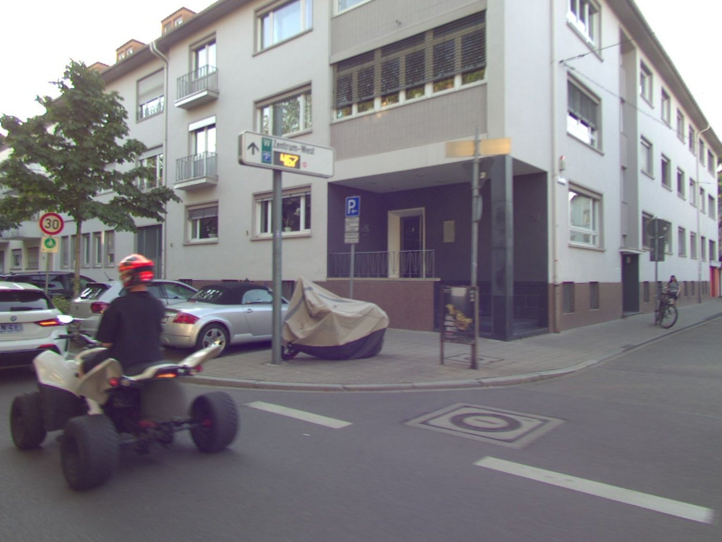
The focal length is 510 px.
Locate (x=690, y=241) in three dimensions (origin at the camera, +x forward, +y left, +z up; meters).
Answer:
(29.66, -18.45, 1.62)

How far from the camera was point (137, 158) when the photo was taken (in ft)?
41.3

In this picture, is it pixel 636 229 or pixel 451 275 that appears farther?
pixel 636 229

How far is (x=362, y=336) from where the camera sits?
8.75 m

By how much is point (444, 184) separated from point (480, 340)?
7.86m

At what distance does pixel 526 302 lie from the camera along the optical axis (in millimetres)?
13585

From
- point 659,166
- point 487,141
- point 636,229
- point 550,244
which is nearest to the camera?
point 487,141

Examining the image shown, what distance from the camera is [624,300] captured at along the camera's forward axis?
18.5 metres

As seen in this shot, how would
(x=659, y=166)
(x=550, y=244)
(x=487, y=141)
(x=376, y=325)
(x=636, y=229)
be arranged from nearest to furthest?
(x=487, y=141), (x=376, y=325), (x=550, y=244), (x=636, y=229), (x=659, y=166)

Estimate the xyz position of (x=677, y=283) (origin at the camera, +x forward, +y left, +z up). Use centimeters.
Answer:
(2268, -1354, -49)

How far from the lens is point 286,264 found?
1580 cm

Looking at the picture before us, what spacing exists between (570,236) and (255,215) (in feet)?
31.8

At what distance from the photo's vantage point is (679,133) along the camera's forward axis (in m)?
29.0

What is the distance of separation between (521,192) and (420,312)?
13.6 ft

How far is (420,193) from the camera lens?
51.5 feet

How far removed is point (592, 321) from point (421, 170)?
7.11 m

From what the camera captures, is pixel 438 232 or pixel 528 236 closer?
pixel 528 236

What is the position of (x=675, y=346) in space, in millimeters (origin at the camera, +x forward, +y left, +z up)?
(11567, -6844, -1589)

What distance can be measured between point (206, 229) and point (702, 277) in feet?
95.6

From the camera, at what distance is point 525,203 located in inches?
538

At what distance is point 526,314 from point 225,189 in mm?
10739

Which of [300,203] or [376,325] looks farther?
[300,203]

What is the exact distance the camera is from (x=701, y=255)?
3184 centimetres
